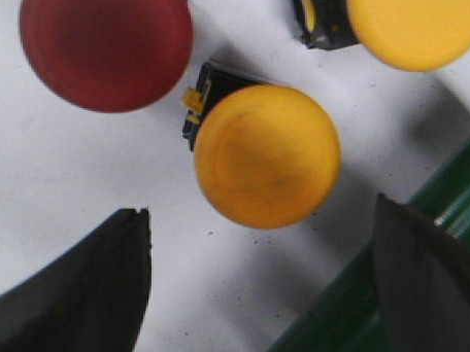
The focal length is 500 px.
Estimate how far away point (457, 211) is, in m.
0.15
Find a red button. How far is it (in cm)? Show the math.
Pixel: (106, 23)
Opposite edges: (20, 28), (192, 28)
Size in pixels = 192 − 20 = 172 px
Actual size ≈ 3.8 cm
Distance = focal length × actual size / size in pixels = 500 × 3.8 / 172 = 11.0 cm
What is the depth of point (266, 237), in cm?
21.6
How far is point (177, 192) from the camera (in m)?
0.20
